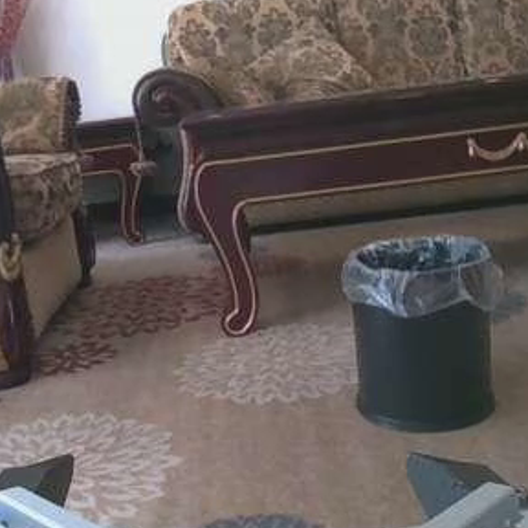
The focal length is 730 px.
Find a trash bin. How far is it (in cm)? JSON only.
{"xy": [424, 294], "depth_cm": 106.0}
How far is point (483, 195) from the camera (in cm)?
274.0
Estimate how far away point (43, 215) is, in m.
1.707
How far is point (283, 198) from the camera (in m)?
1.584
